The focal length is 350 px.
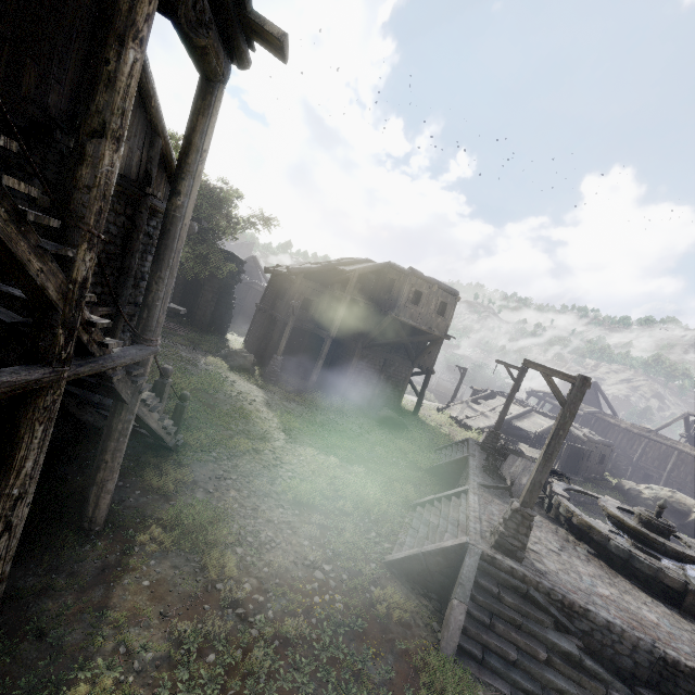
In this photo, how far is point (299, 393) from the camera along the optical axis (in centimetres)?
2081

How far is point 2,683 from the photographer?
4.24 metres

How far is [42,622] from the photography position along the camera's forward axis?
500 centimetres

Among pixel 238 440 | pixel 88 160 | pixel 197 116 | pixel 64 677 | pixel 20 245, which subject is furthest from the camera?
pixel 238 440

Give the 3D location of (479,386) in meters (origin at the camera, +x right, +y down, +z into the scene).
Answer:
(29.12, 8.51, 76.69)

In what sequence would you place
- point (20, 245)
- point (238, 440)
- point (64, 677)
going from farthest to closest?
point (238, 440) > point (64, 677) > point (20, 245)

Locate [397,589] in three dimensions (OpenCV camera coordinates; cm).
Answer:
(121, 577, 830)

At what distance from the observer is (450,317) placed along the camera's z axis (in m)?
23.5

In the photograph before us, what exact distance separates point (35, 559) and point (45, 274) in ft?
17.0

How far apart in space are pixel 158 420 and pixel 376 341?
16489mm

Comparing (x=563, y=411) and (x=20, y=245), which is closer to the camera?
(x=20, y=245)

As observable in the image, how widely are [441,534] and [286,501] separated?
445 centimetres

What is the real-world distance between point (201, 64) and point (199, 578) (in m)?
8.77

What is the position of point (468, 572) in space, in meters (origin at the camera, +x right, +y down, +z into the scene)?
(2.75, 5.12, 7.89)

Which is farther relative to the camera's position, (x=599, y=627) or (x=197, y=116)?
(x=599, y=627)

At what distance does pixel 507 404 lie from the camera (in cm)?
1800

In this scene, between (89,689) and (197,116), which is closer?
(89,689)

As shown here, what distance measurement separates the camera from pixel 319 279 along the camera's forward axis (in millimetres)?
28391

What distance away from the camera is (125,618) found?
209 inches

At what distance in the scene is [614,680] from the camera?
6906mm

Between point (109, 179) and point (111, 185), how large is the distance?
0.23 feet

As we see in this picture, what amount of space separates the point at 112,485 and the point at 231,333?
2961 centimetres

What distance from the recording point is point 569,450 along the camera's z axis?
25000 mm
